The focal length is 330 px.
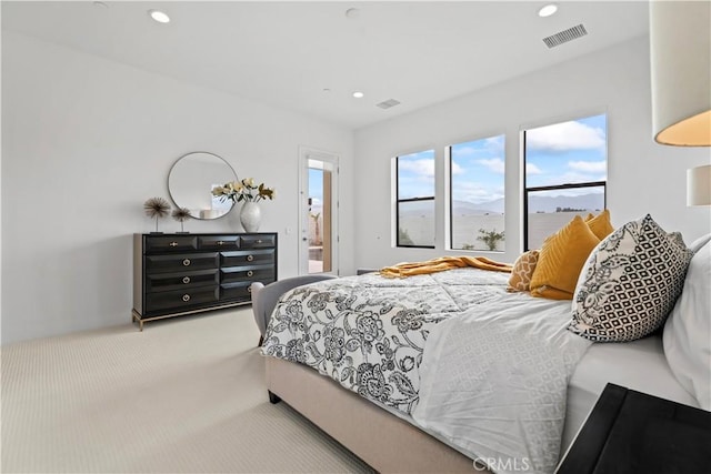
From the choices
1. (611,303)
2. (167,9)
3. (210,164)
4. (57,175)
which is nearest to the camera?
(611,303)

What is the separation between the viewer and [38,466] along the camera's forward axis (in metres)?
1.51

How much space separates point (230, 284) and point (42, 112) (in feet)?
8.22

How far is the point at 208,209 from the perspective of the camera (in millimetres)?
4340

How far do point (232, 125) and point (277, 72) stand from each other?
1.09 meters

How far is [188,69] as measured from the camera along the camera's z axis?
3.85m

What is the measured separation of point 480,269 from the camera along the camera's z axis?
109 inches

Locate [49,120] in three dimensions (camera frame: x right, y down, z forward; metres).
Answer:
(-3.05, -1.16, 3.32)

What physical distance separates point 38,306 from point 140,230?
1151mm

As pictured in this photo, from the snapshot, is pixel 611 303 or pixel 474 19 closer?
pixel 611 303

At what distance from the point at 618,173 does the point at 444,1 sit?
7.96 feet

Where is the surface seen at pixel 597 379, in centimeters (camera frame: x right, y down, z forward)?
(69, 40, 95)

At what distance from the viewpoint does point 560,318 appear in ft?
4.26

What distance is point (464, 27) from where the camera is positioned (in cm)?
306

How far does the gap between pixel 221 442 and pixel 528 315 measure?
158 cm

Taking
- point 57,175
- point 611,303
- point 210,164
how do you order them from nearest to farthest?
point 611,303
point 57,175
point 210,164

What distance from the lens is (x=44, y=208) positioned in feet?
10.8

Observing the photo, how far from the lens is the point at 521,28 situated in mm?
3082

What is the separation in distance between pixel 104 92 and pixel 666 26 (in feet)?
15.2

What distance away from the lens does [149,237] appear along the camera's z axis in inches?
135

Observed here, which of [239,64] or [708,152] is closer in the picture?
[708,152]

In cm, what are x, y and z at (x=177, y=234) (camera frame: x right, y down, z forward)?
(-194, -2, 363)

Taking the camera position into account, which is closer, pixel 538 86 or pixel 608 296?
pixel 608 296
